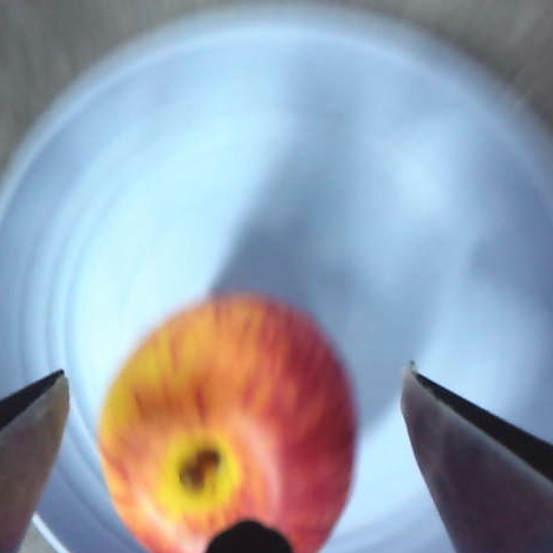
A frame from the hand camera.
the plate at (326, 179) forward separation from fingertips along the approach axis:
64 mm
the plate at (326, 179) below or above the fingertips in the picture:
above
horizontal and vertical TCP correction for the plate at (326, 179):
29 mm right, then 40 mm up
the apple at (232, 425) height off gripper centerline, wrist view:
6 mm down
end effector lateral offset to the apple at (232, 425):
2 mm left
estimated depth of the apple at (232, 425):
129 mm
